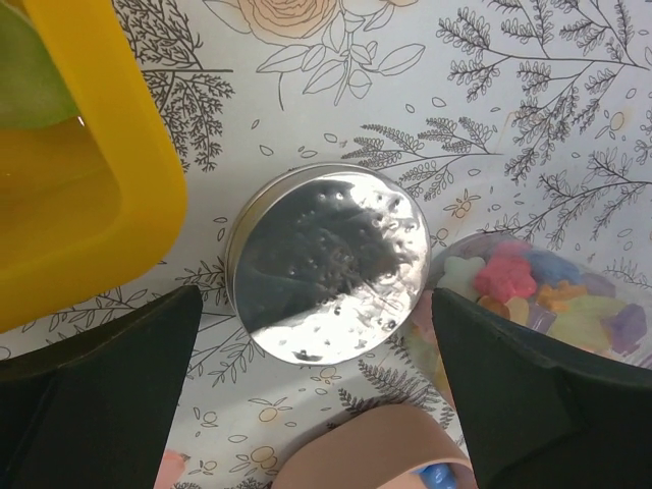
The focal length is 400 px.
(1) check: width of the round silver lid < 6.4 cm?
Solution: no
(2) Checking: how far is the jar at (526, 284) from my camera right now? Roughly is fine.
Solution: 16 cm
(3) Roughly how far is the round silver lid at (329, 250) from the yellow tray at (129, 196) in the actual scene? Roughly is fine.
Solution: 9 cm
